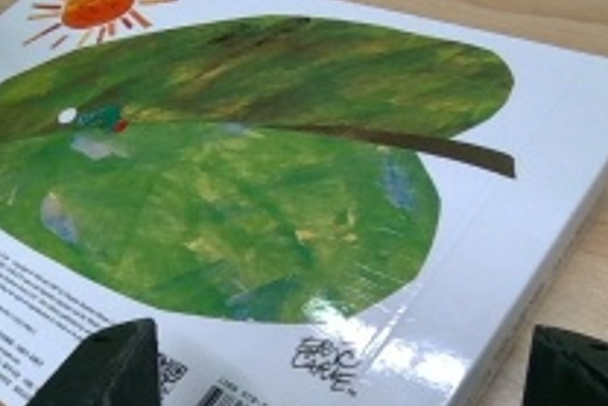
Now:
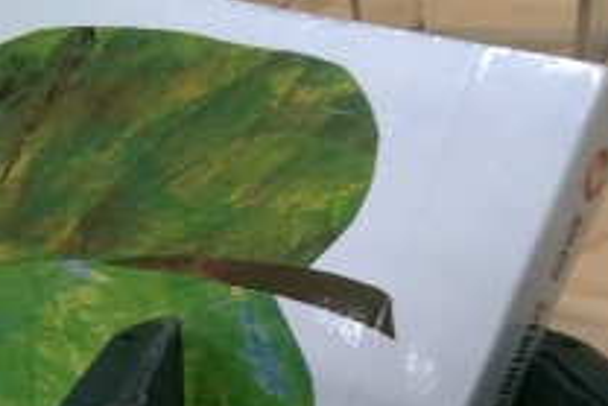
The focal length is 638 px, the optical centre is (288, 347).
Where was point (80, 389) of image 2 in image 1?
on the gripper
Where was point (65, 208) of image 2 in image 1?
moved
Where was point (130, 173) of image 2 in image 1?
moved
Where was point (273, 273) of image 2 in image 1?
moved
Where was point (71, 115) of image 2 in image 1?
moved
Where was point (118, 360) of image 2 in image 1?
on the gripper
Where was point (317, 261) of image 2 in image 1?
moved
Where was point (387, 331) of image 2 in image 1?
moved
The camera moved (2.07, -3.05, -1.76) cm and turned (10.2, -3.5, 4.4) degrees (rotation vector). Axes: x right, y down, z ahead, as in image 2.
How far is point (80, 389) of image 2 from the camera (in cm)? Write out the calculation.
Match in image 1: it moves with the camera, so can't triangulate
Estimated depth: about 7.5 cm
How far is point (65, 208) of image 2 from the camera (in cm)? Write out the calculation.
Match in image 1: it moved, so can't triangulate
Estimated depth: about 10.6 cm
